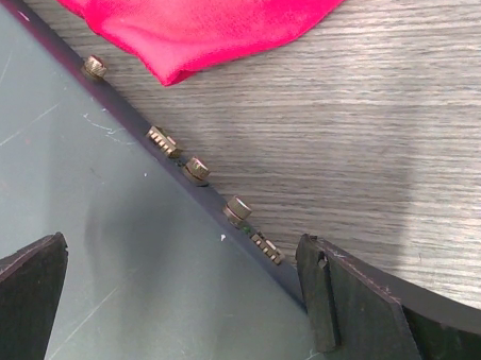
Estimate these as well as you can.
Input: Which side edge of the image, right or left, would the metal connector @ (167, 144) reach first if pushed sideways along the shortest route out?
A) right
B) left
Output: B) left
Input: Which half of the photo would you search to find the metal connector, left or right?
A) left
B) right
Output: A) left
